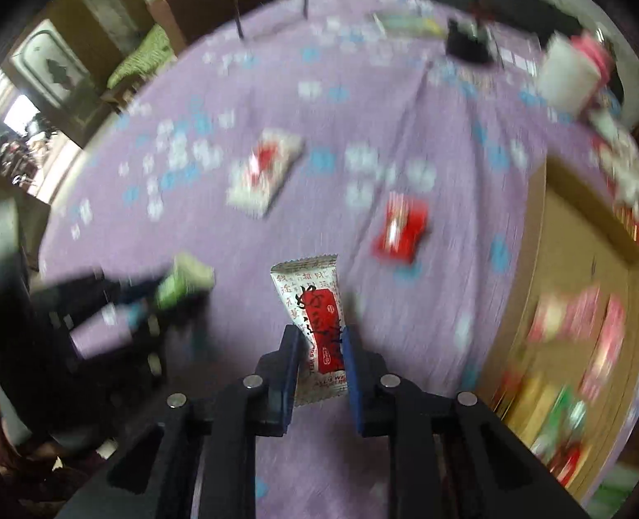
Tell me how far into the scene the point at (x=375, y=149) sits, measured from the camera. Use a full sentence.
The point at (x=375, y=149) is at a depth of 187 mm.

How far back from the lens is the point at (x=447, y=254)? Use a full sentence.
The distance from the camera to the point at (x=447, y=254) comes out to 157 mm.

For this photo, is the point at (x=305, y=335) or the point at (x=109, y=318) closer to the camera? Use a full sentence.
Looking at the point at (x=305, y=335) and the point at (x=109, y=318), the camera sits closer to the point at (x=305, y=335).

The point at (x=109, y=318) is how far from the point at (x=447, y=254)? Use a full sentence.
Between the point at (x=447, y=254) and the point at (x=109, y=318), the distance is 293 mm.

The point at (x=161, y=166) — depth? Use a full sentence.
Judging by eye, the point at (x=161, y=166) is 217 mm from the camera.

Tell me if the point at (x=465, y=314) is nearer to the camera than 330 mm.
yes

